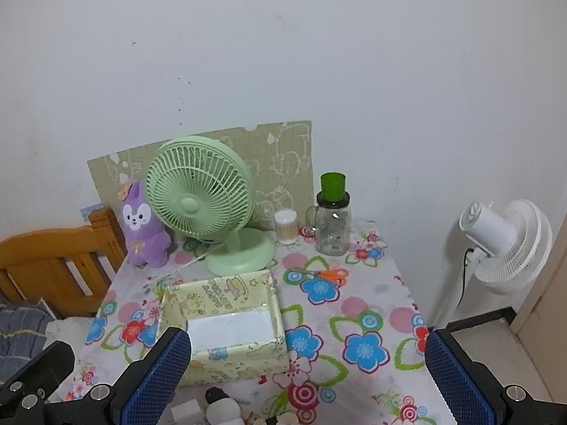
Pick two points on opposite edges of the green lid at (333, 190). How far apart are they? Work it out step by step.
Physical size: about 6.5 cm
Endpoints: (333, 172), (333, 202)
Size in the image = 202 - 172 = 30 px
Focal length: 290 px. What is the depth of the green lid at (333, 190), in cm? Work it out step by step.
Depth = focal length * physical size / size in the image = 290 * 6.5 / 30 = 62.8 cm
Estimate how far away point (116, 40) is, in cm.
41.3
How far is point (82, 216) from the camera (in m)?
0.668
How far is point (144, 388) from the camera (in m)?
0.072
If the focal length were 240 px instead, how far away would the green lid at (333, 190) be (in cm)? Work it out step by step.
Depth = focal length * physical size / size in the image = 240 * 6.5 / 30 = 52.0 cm
